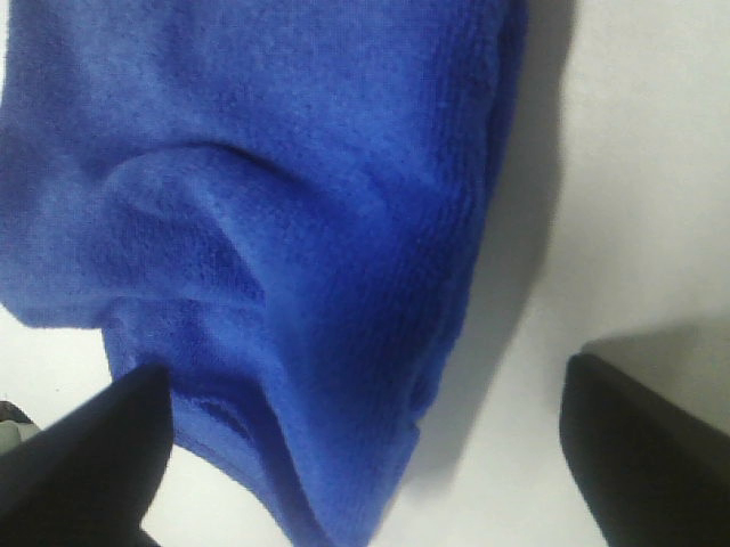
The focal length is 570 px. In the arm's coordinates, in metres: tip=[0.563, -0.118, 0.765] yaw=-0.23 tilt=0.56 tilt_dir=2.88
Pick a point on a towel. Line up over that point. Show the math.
Towel: pixel (286, 228)
Going straight down, the gripper lands at: (366, 402)
Error right in the image ≈ -0.015 m
Error up in the image ≈ 0.037 m
Image right, in the arm's axes = (cos(yaw), sin(yaw)) = (cos(-0.23), sin(-0.23)) = (0.974, -0.228)
Image up, in the arm's axes = (-sin(yaw), cos(yaw)) = (0.228, 0.974)
Move = error right × image right + error up × image up = -0.015 × (0.974, -0.228) + 0.037 × (0.228, 0.974) = (-0.006, 0.039) m
New position = tip + move = (0.563, -0.118) + (-0.006, 0.039) = (0.557, -0.079) m
Length of the move = √((-0.006)² + 0.039²) = 0.039 m
Lined up before moving (within 0.02 m)? 0.039 ≥ 0.02, so no
